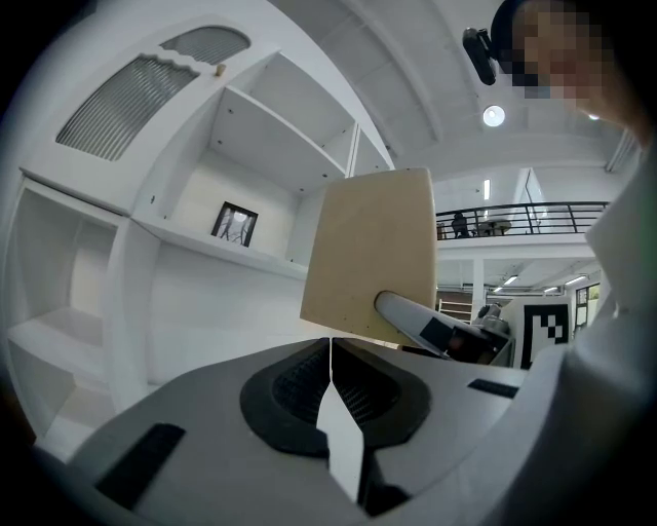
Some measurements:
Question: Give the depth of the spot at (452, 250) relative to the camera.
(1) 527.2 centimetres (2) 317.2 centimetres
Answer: 2

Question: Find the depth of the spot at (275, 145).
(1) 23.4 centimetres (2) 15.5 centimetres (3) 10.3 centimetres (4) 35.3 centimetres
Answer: 4

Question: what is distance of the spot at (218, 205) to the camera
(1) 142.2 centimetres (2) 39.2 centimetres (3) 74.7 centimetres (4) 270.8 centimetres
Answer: 2

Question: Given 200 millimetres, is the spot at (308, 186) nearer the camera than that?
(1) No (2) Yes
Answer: 1

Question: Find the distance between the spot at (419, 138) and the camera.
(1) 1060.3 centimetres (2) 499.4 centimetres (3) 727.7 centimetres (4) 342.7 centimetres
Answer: 4

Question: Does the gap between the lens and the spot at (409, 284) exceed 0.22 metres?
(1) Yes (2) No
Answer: 2

